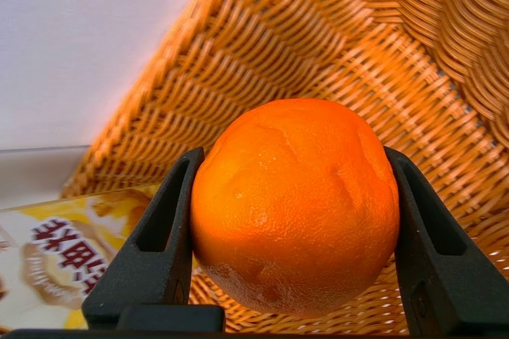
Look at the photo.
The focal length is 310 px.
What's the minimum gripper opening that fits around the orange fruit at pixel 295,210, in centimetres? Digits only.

6.0

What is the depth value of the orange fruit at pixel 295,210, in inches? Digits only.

3.0

